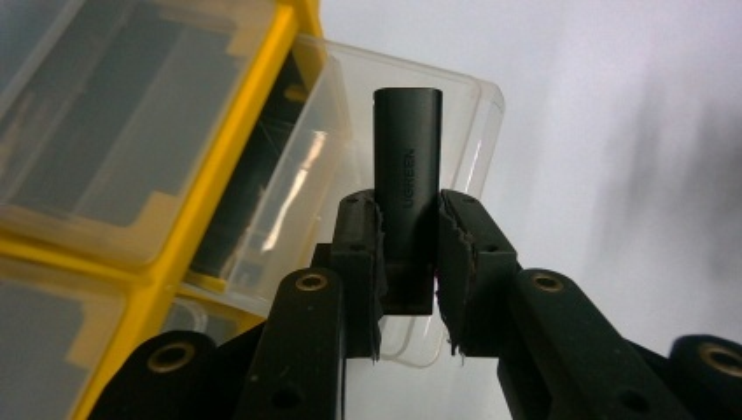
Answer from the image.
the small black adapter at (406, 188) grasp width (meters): 0.014
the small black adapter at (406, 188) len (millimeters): 54
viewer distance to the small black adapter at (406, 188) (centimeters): 8.9
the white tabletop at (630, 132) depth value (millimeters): 259
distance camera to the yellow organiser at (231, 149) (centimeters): 14.5
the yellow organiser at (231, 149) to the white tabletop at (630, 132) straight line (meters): 0.261
